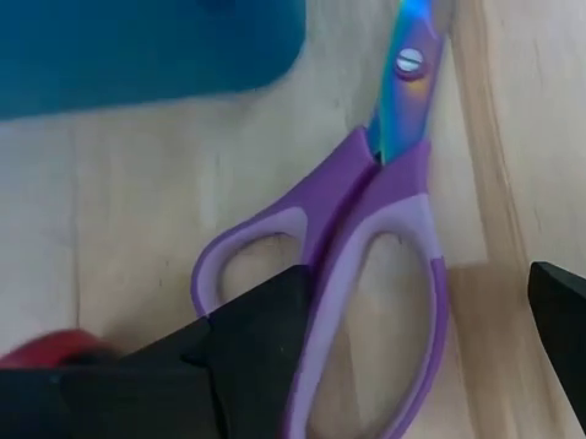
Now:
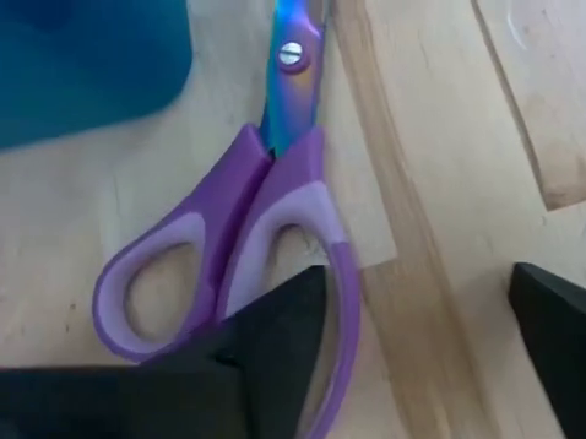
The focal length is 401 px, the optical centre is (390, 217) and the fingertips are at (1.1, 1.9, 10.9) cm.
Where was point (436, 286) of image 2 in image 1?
[522, 293]
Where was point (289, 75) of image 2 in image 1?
[405, 81]
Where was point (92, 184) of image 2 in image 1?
[194, 151]
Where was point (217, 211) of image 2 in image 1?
[320, 208]
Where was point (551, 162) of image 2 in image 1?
out of view
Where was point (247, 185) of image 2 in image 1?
[351, 187]
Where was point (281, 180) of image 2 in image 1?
[386, 189]
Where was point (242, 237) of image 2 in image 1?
[343, 237]
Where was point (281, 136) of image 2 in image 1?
[390, 144]
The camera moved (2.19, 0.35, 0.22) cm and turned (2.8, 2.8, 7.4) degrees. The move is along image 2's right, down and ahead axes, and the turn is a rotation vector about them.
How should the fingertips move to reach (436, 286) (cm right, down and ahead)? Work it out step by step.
In image 1: (522, 293)
Lens distortion: small
Without the rotation = (522, 293) rotated by (-2.8, -2.8, -7.4) degrees = (512, 296)
Shift in x = 512 − 436 = 76 px
Pixels from centre = 512 − 390 = 122 px
Depth = (focal length × move right − pixels from centre × move ahead) ÷ shift = (401 × 2.19 − 122 × 0.22) ÷ 76 = (878.19 − 26.84) ÷ 76 = 851.35 ÷ 76 = 11.2 cm
Right of the camera = (x − centre x) × depth ÷ focal length = (436 − 390) × 11.2 ÷ 401 = 1.3 cm
Down from the camera = (y − centre y) × depth ÷ focal length = (286 − 217) × 11.2 ÷ 401 = 1.9 cm
From the fingertips = (right, down, depth) − fingertips = (1.3, 1.9, 11.2) − (1.1, 1.9, 10.9) = (0.2, 0.0, 0.3) cm
Between the fingers? yes
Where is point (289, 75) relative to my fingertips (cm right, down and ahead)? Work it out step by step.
In image 1: (405, 81)
Lens distortion: small
Without the rotation = (405, 81) rotated by (-2.8, -2.8, -7.4) degrees = (369, 103)
Shift in x = 369 − 289 = 80 px
Pixels from centre = 369 − 390 = -21 px
Depth = (focal length × move right − pixels from centre × move ahead) ÷ shift = (401 × 2.19 − (-21) × 0.22) ÷ 80 = (878.19 − (-4.62)) ÷ 80 = 882.81 ÷ 80 = 11.0 cm
Right of the camera = (x − centre x) × depth ÷ focal length = (289 − 390) × 11.0 ÷ 401 = -2.8 cm
Down from the camera = (y − centre y) × depth ÷ focal length = (75 − 217) × 11.0 ÷ 401 = -3.9 cm
From the fingertips = (right, down, depth) − fingertips = (-2.8, -3.9, 11.0) − (1.1, 1.9, 10.9) = (-3.9, -5.8, 0.1) cm
Between the fingers? no
